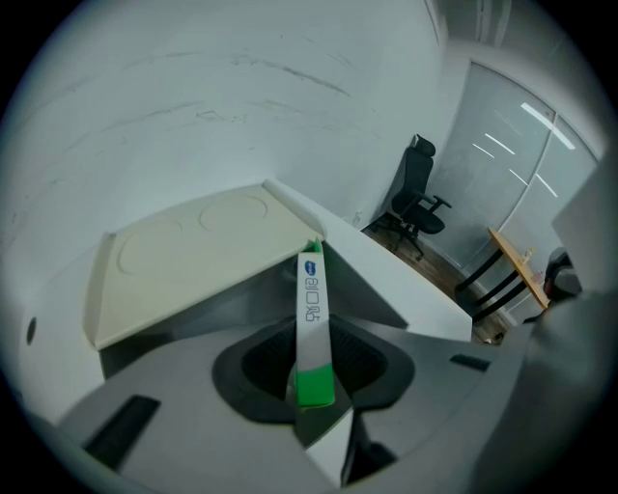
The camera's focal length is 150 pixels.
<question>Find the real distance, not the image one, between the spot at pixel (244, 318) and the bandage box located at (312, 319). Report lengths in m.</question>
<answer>0.090</answer>
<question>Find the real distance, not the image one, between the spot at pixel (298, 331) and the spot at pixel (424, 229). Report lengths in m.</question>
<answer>1.614</answer>
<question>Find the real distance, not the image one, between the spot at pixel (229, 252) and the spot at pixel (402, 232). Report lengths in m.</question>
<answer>1.874</answer>
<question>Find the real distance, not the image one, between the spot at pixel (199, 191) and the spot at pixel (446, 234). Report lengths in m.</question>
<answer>2.368</answer>
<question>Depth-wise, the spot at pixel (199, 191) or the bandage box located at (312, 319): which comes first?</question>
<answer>bandage box located at (312, 319)</answer>
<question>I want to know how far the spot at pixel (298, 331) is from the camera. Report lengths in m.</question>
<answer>0.093</answer>
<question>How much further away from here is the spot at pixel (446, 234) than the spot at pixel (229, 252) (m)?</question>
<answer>1.376</answer>
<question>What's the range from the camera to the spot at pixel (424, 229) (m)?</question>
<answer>1.221</answer>
